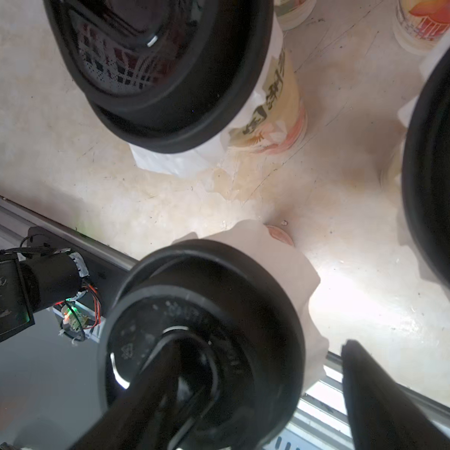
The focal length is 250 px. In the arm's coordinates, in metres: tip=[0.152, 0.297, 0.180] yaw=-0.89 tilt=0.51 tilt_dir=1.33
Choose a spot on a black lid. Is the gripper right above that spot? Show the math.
Black lid: at (165, 63)
Spot straight below the gripper: (315, 263)
Error right in the picture ≈ -0.028 m
Error up in the picture ≈ 0.100 m
Picture right, in the arm's axes = (cos(yaw), sin(yaw)) = (cos(-0.89), sin(-0.89)) = (0.629, -0.777)
Picture up, in the arm's axes = (-sin(yaw), cos(yaw)) = (0.777, 0.629)
Move = error right * picture right + error up * picture up = -0.028 * (0.629, -0.777) + 0.100 * (0.777, 0.629) = (0.060, 0.085) m
Target = tip + move = (0.152, 0.297) + (0.060, 0.085) = (0.212, 0.382) m
Distance to move = sqrt(0.060^2 + 0.085^2) = 0.104 m
Lined up (within 0.02 m)? 0.104 >= 0.02, so no
